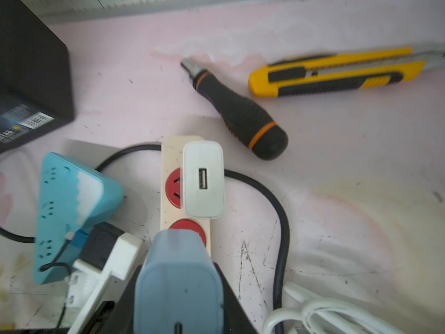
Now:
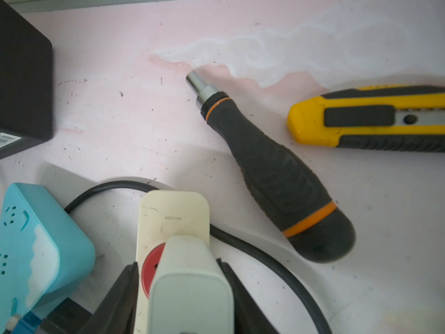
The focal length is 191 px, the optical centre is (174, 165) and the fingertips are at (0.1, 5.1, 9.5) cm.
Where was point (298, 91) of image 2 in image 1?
[254, 67]
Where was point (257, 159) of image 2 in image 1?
[230, 105]
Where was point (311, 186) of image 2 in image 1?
[261, 113]
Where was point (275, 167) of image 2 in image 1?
[240, 106]
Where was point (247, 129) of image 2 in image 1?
[223, 89]
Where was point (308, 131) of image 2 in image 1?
[260, 87]
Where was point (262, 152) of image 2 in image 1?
[233, 100]
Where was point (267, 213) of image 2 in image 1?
[239, 137]
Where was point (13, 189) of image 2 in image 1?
[51, 156]
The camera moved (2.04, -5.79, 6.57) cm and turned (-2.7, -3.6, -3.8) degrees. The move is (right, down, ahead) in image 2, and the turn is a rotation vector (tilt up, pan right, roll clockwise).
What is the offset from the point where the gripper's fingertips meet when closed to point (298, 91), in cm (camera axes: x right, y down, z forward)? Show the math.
Same point in image 1: (254, 67)
Lens distortion: small, but non-square pixels can throw off triangulation
Estimated depth ≈ 14.5 cm
Right of the camera ≈ 9.4 cm
Down from the camera ≈ -5.3 cm
Offset = (right, down, depth) − fingertips = (9.4, -5.3, 14.5) − (0.1, 5.1, 9.5) = (9.3, -10.4, 5.0) cm
Between the fingers? no
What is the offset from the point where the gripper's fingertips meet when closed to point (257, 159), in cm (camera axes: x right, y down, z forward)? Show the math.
Same point in image 1: (230, 105)
Lens distortion: small, but non-square pixels can throw off triangulation
Estimated depth ≈ 12.1 cm
Right of the camera = (x − centre x) × depth ÷ focal length = (257 − 174) × 12.1 ÷ 191 = 5.3 cm
Down from the camera = (y − centre y) × depth ÷ focal length = (159 − 165) × 12.1 ÷ 191 = -0.4 cm
Offset = (right, down, depth) − fingertips = (5.3, -0.4, 12.1) − (0.1, 5.1, 9.5) = (5.2, -5.5, 2.6) cm
Between the fingers? no
